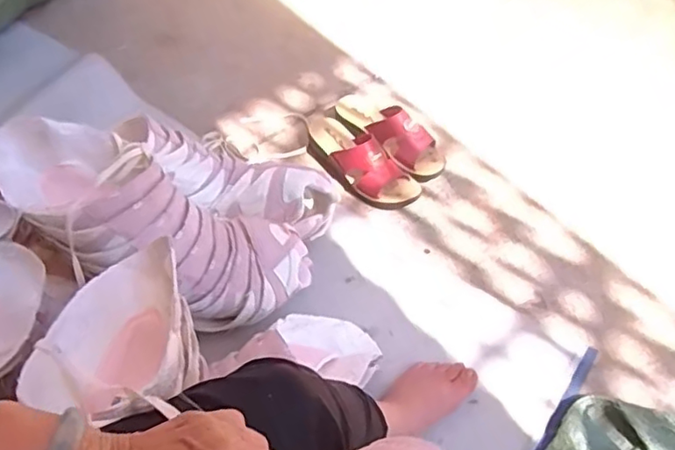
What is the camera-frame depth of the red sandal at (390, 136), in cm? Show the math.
Edge pixels: (343, 97), (442, 172)
Real size across the line of sight ≈ 22.1 cm
Size in pixels = sqrt((442 - 343)^2 + (172 - 97)^2) = 124 px
Focal length ≈ 600 px
Distance from the camera = focal length * real size / size in pixels = 600 * 22.1 / 124 = 106.9 cm
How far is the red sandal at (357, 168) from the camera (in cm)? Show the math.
Edge pixels: (311, 116), (404, 207)
Real size across the line of sight ≈ 22.1 cm
Size in pixels = sqrt((404 - 311)^2 + (207 - 116)^2) = 130 px
Distance from the camera = focal length * real size / size in pixels = 600 * 22.1 / 130 = 102.0 cm
